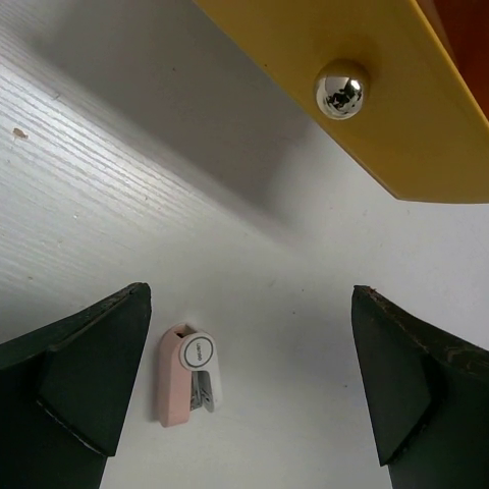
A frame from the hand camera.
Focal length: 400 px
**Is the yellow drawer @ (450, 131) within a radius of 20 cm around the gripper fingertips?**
yes

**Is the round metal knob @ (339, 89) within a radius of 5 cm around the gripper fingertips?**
no

